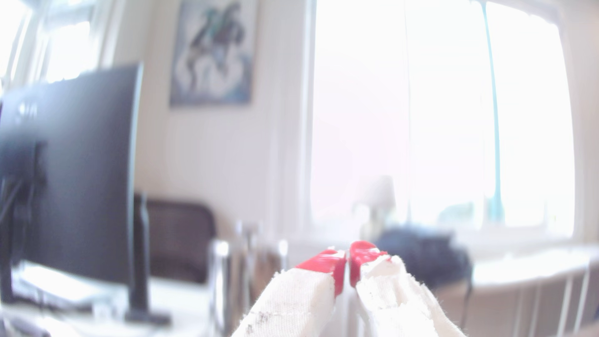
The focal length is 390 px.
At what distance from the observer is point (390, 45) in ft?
2.658

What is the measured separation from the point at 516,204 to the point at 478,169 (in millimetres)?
139

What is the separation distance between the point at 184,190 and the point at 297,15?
454 millimetres

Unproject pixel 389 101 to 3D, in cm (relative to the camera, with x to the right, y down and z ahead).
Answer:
(16.2, -16.3, 81.2)

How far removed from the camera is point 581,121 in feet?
2.652

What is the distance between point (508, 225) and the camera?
81.0 cm

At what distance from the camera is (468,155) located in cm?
81.6

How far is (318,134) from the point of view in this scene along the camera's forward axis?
0.805 metres

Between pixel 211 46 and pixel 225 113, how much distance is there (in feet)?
0.521

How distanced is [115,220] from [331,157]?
1.572 ft

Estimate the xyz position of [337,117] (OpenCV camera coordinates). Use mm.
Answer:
(47, -124, 807)

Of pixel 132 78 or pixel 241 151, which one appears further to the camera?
pixel 241 151

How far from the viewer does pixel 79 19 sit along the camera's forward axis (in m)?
0.712

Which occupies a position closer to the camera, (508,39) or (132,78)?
(132,78)

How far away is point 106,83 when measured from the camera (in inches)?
17.22

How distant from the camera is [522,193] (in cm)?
81.1

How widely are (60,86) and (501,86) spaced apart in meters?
0.921

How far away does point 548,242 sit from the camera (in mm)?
805

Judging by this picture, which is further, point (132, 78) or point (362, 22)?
point (362, 22)

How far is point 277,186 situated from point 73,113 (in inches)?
17.94

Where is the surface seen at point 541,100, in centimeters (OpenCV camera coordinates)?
(58.6, -19.7, 81.3)
